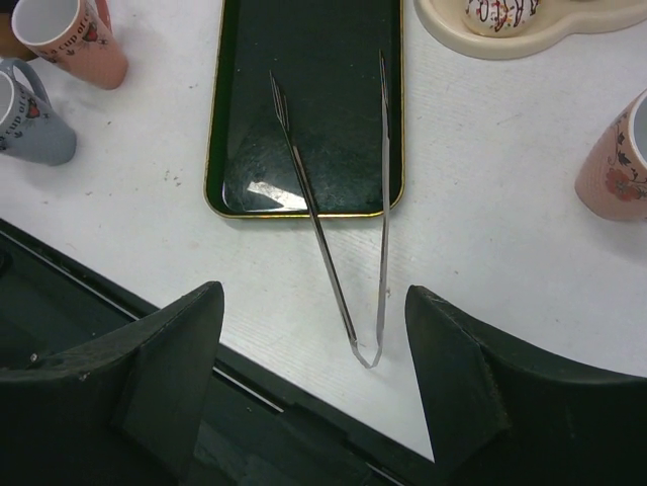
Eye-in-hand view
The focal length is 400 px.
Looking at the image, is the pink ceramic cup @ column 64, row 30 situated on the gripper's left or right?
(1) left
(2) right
(1)
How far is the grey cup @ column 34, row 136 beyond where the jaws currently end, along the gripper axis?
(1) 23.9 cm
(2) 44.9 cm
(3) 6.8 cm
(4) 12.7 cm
(1)
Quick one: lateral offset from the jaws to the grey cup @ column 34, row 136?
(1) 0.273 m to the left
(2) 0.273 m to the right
(1)
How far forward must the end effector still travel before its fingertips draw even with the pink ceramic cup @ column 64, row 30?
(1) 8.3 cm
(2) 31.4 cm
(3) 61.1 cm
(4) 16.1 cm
(2)
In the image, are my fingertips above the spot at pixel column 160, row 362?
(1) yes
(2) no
(1)
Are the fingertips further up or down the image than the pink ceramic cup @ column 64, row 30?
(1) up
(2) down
(2)
